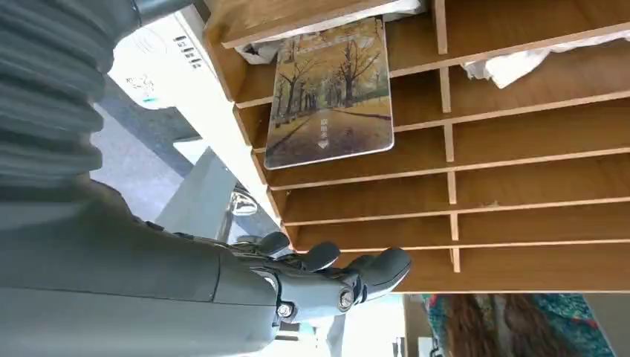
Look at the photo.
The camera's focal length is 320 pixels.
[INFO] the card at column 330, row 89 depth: 0.139 metres.
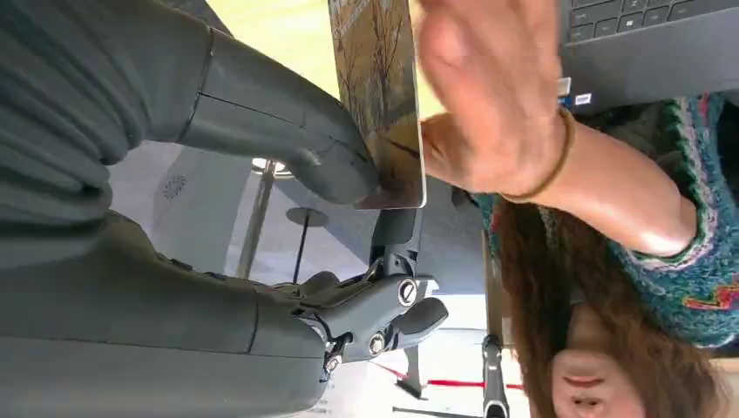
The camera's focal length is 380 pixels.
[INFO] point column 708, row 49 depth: 0.337 metres.
